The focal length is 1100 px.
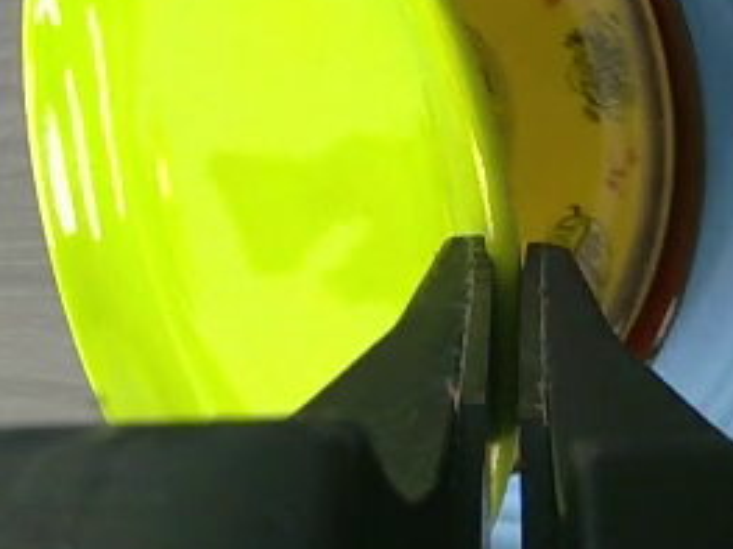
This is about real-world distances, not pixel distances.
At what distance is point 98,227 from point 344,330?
0.073 m

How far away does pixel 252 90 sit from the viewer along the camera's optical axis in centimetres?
20.1

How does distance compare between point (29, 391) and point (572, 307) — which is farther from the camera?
point (29, 391)

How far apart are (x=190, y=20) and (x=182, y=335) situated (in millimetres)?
67

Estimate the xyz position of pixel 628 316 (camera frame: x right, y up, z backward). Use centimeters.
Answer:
(5.1, -0.8, -21.2)

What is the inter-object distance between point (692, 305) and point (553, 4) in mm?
69

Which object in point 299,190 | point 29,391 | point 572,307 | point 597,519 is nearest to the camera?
point 597,519

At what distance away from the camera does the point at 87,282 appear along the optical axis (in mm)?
247

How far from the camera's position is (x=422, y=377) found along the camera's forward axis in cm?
9.7

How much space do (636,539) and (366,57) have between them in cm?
14.6

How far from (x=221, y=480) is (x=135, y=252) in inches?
8.29

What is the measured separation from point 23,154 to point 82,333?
16.7cm

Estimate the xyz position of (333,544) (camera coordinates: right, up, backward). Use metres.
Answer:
(-0.001, -0.009, -0.039)

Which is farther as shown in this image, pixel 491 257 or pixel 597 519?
pixel 491 257

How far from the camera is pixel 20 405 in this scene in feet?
1.389

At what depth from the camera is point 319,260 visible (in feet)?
0.655

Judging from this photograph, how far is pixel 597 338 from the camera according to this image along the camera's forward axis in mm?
105

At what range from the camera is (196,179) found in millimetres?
223

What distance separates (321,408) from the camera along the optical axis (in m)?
0.091

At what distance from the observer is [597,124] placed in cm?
21.6

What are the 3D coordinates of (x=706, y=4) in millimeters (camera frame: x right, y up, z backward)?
(66, 52, -201)

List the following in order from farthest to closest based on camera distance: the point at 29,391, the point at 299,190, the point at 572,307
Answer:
the point at 29,391 → the point at 299,190 → the point at 572,307
